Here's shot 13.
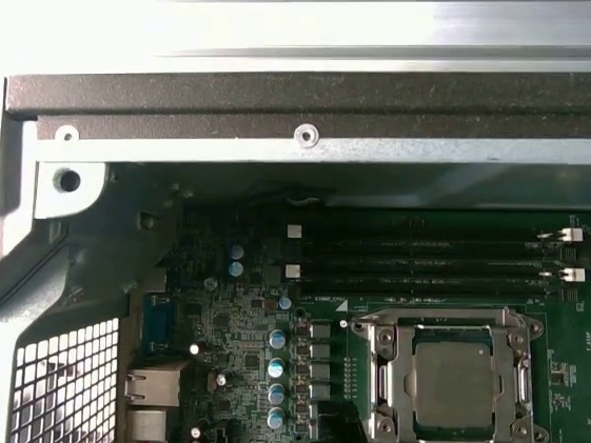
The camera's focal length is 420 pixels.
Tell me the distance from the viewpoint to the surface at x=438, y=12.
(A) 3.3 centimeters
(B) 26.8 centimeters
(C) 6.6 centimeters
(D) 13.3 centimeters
(B)
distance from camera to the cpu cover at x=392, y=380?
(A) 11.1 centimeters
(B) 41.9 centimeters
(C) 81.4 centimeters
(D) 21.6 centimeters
(D)
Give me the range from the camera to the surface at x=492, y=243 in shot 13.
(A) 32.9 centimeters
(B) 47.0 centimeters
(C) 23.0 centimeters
(C)
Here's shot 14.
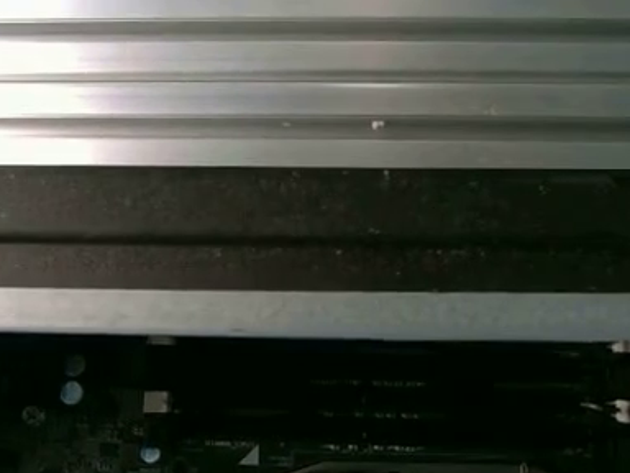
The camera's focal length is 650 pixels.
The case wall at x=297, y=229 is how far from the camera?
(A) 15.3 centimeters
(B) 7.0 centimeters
(B)
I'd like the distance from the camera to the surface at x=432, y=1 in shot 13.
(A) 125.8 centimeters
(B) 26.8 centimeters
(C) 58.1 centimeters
(B)
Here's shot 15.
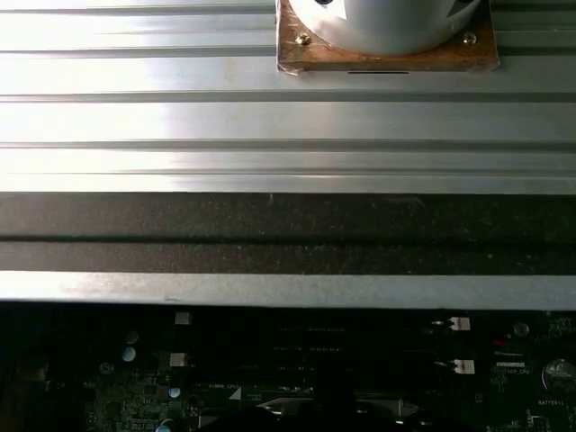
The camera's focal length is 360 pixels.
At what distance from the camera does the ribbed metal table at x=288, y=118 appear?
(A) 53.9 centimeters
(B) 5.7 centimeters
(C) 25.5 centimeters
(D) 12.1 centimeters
(C)
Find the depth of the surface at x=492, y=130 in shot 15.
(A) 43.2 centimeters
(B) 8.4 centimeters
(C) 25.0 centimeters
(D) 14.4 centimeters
(C)
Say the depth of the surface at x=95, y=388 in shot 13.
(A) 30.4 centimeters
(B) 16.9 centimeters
(B)
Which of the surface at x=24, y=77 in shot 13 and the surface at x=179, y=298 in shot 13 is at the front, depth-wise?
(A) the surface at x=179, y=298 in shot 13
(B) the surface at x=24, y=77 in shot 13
(B)
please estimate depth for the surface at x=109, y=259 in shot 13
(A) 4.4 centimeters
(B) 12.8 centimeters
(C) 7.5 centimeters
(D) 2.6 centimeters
(B)
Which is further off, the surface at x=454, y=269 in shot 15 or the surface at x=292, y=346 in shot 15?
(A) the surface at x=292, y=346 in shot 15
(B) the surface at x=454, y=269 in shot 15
(A)
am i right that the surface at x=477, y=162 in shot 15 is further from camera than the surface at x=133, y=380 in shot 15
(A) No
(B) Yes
(B)
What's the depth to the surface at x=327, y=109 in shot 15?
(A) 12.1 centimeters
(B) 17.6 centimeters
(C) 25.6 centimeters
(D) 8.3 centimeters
(C)
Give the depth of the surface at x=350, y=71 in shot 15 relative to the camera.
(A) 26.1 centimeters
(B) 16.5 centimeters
(A)
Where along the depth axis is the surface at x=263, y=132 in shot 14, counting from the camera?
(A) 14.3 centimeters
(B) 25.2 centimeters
(B)
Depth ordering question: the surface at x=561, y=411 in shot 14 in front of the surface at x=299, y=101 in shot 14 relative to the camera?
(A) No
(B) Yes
(B)
